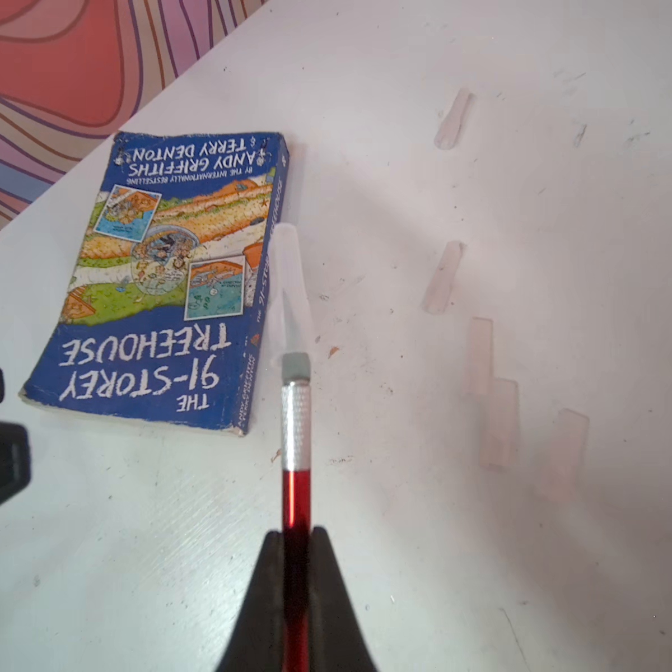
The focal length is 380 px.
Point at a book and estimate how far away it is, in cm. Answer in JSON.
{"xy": [152, 348], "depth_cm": 22.8}
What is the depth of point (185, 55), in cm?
41.9
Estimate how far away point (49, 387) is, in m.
0.22
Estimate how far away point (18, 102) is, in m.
0.36
